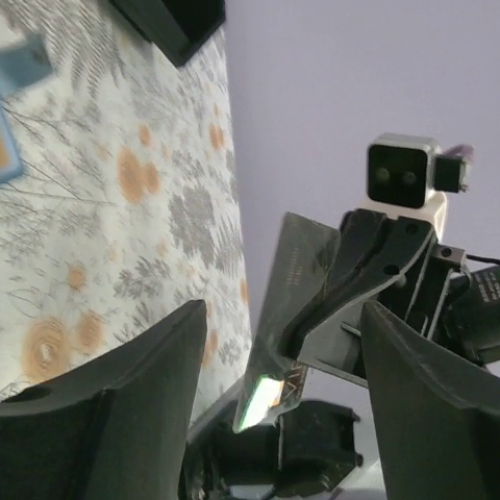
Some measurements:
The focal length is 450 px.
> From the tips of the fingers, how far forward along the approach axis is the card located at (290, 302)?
2.0 cm.
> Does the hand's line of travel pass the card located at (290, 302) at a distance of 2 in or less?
Yes.
